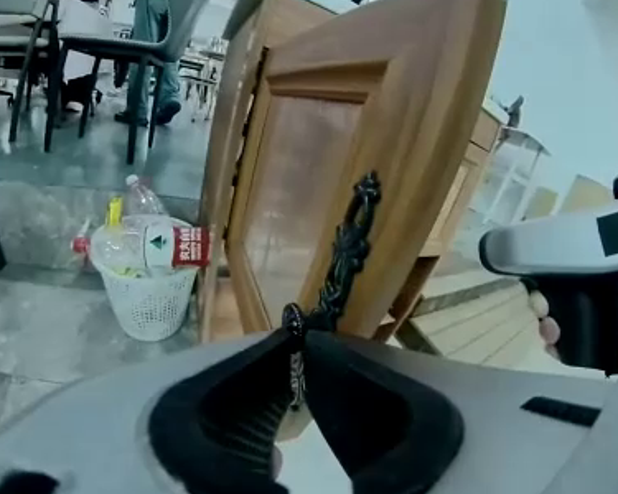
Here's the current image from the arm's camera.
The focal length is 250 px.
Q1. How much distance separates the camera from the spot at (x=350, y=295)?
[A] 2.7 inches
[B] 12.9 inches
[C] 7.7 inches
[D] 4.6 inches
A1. [D] 4.6 inches

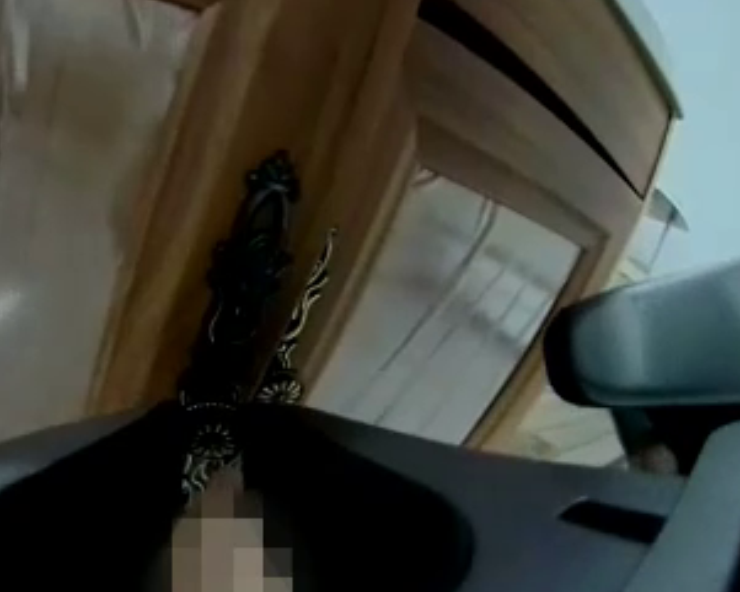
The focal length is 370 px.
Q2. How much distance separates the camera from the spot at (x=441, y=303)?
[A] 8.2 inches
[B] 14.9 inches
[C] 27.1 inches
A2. [A] 8.2 inches

